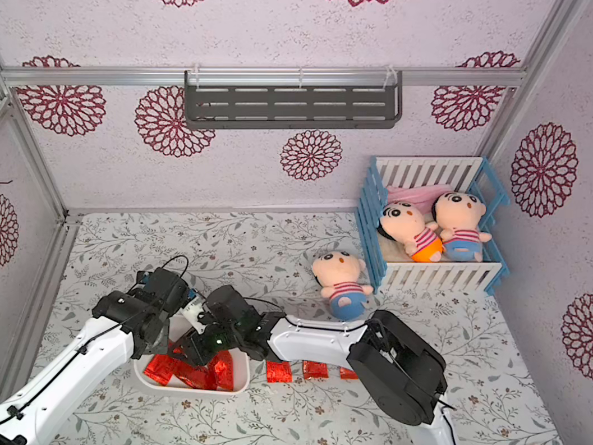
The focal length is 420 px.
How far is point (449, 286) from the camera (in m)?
1.050
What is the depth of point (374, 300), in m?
1.044
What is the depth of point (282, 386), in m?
0.904
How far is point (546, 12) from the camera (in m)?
0.868
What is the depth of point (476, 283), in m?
1.040
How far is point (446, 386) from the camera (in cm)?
57.1
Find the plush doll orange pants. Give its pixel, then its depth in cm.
(404, 221), 102.8 cm
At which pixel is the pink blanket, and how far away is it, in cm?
(425, 197), 112.2 cm
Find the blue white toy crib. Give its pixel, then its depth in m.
(425, 224), 1.047 m
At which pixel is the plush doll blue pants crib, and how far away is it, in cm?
(460, 214), 101.7 cm
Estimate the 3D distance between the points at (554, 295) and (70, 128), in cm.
120.1
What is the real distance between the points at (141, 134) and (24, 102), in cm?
27.9
